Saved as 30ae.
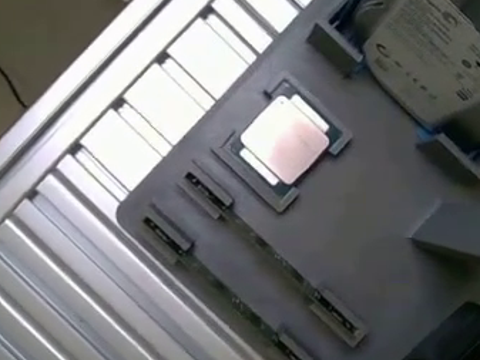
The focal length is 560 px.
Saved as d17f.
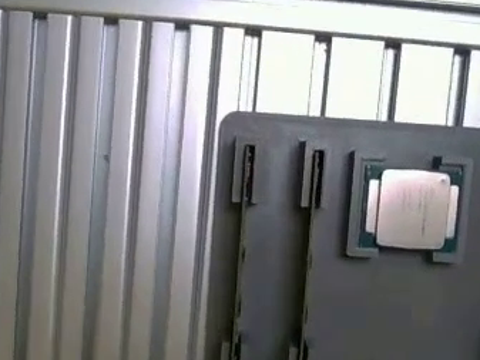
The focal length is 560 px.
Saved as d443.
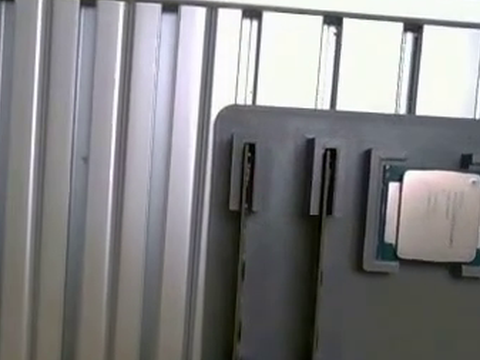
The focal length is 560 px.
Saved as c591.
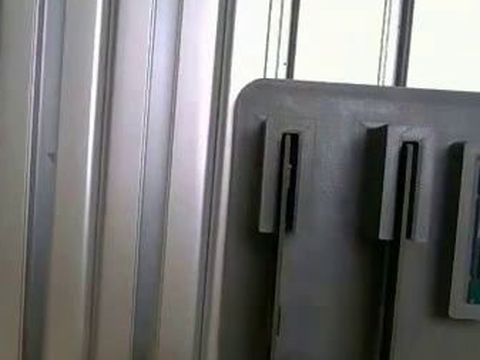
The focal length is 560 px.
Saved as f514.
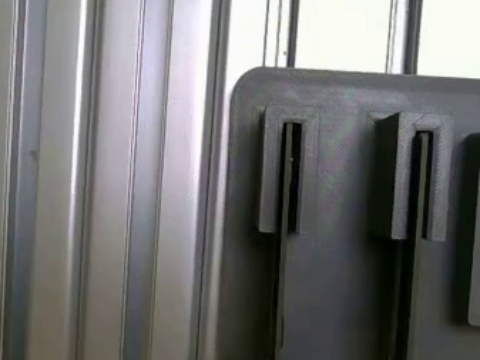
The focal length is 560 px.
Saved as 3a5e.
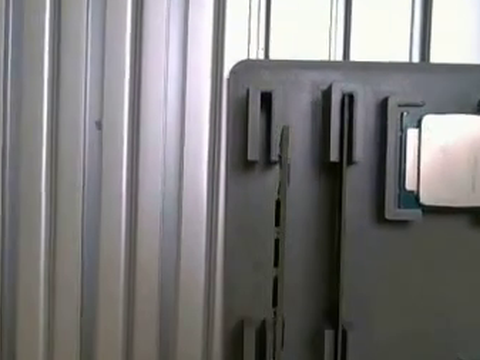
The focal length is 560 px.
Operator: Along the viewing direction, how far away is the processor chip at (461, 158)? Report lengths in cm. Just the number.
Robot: 25.8
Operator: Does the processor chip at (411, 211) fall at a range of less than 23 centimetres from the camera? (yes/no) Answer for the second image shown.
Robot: no
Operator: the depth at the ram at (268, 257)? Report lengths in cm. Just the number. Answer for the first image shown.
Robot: 34.4
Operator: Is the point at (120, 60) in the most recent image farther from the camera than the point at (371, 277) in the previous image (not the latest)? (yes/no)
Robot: yes
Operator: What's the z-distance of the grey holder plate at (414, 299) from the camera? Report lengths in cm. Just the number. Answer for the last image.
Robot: 26.9
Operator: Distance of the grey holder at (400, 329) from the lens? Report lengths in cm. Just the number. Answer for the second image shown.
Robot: 31.5
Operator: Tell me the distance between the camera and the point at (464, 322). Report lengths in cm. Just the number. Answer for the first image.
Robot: 29.7
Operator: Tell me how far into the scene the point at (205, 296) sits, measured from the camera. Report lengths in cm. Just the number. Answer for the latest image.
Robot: 27.4
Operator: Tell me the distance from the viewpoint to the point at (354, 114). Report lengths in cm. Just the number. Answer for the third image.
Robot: 27.4
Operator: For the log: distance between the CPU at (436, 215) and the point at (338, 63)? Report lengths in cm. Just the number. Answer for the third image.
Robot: 8.8
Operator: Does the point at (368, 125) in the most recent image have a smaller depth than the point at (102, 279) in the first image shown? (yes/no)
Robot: yes
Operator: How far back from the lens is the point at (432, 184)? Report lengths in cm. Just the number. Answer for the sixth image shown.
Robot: 25.8
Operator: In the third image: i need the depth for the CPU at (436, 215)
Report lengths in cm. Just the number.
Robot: 26.0
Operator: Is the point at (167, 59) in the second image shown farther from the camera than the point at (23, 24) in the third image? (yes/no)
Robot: yes
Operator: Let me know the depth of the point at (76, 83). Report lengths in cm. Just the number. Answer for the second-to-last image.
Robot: 18.2
